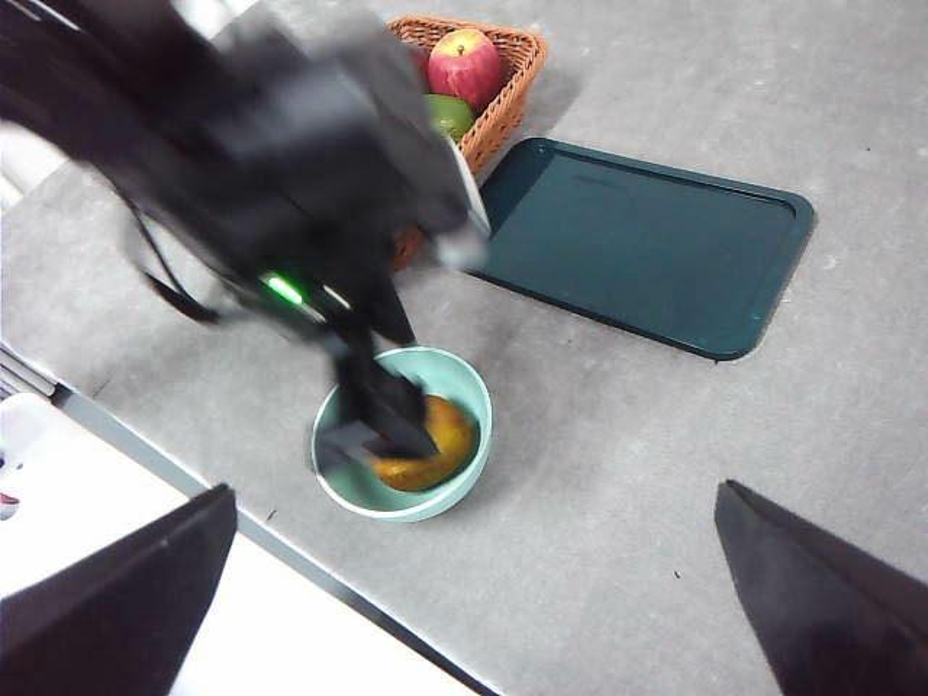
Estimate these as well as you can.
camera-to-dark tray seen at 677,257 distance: 50.7 cm.
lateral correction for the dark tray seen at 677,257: Right.
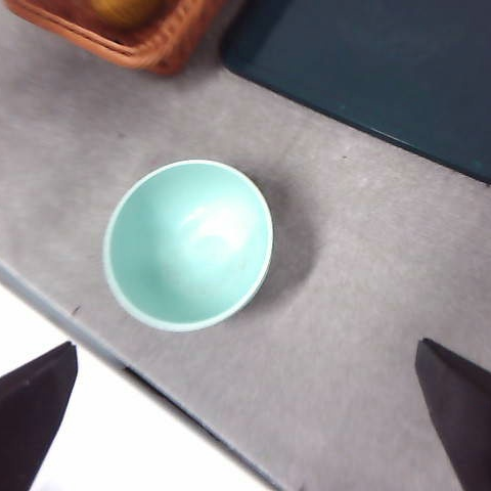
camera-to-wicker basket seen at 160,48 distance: 35.2 cm.
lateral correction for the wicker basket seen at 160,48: Left.
